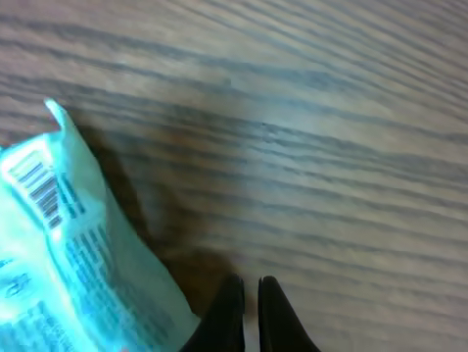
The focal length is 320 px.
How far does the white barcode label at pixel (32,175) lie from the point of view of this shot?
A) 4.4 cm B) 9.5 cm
B

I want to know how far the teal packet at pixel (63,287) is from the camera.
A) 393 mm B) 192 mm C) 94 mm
C

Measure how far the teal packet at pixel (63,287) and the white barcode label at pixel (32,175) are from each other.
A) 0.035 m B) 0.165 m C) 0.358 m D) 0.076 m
A

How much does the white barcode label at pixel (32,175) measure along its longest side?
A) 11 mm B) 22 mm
B

